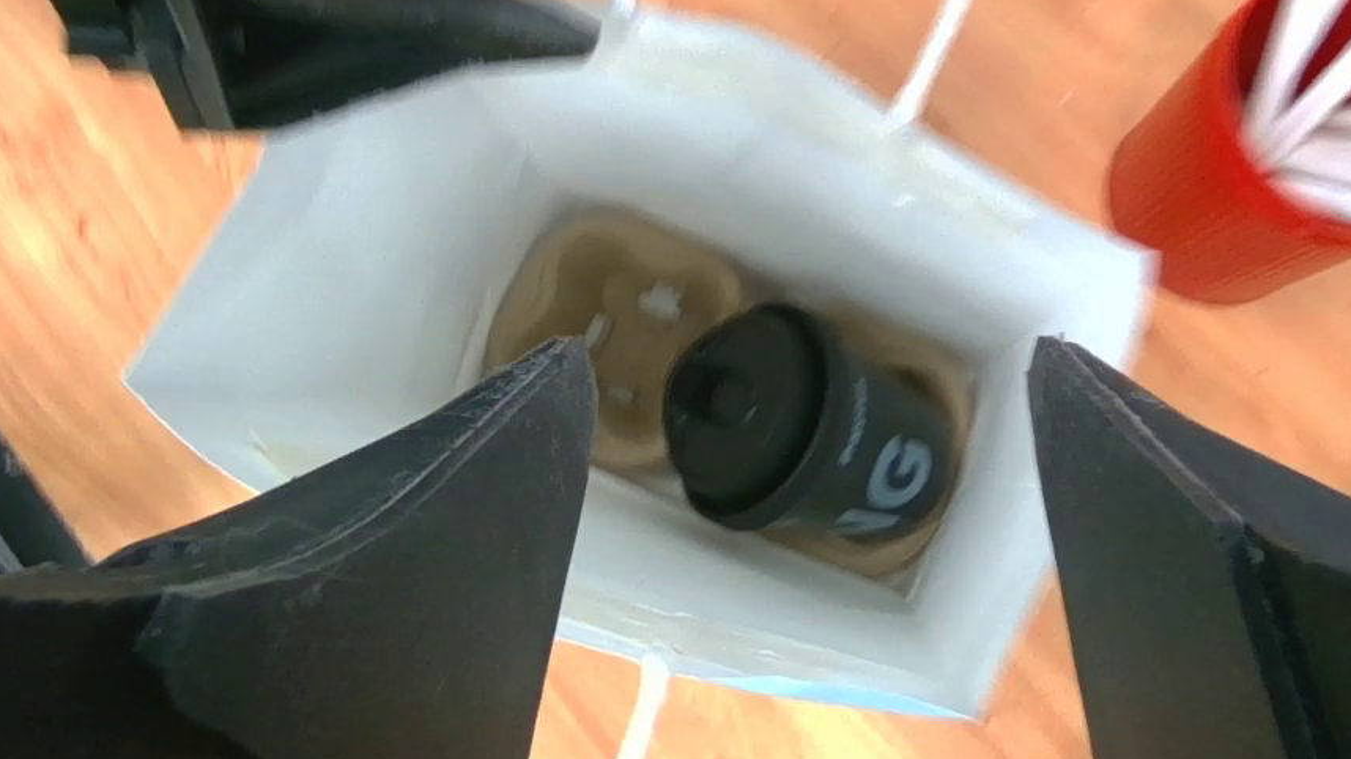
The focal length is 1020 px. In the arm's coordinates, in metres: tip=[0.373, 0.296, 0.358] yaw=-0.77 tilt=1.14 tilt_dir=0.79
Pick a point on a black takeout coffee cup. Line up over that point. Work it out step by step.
Black takeout coffee cup: at (808, 443)
Spot straight below the gripper: (804, 450)
Gap right in the picture: about 0.001 m
Gap up in the picture: about 0.003 m
Picture right, in the arm's axes = (cos(yaw), sin(yaw)) = (cos(-0.77), sin(-0.77)) = (0.718, -0.696)
Picture up, in the arm's axes = (-sin(yaw), cos(yaw)) = (0.696, 0.718)
Move = gap right * picture right + gap up * picture up = 0.001 * (0.718, -0.696) + 0.003 * (0.696, 0.718) = (0.003, 0.001) m
New position = tip + move = (0.373, 0.296) + (0.003, 0.001) = (0.376, 0.297) m
Length of the move = sqrt(0.003^2 + 0.001^2) = 0.003 m
Lined up already (within 0.02 m)? 0.003 < 0.02, so yes
